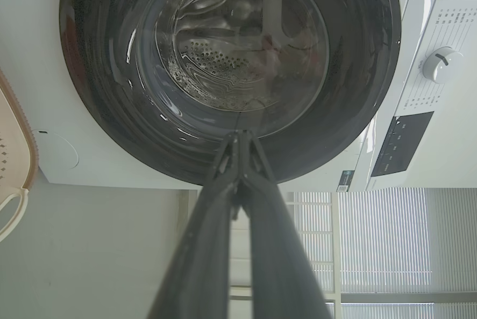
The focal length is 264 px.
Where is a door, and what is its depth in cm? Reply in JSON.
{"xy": [118, 114], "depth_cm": 45.3}
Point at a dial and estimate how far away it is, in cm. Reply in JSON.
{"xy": [440, 64], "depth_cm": 41.9}
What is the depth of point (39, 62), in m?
0.441
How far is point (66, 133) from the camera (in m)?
0.529
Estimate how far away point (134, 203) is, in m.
1.141
